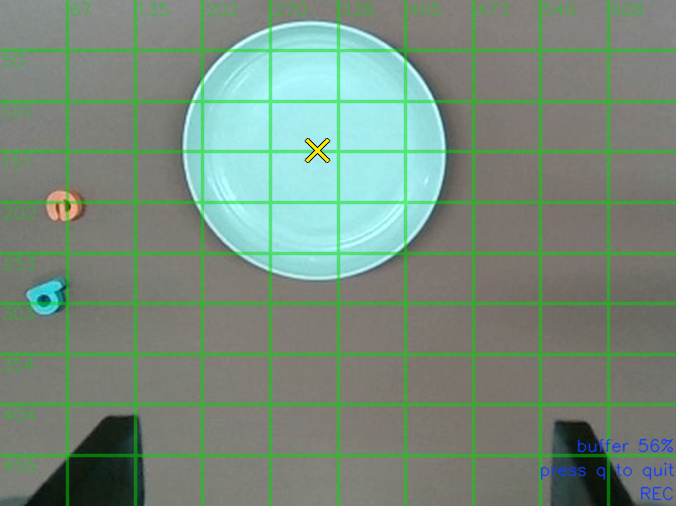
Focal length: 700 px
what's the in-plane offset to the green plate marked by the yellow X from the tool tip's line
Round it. 5 cm to the left / 4 cm up
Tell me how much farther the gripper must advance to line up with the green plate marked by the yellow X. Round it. 39 cm
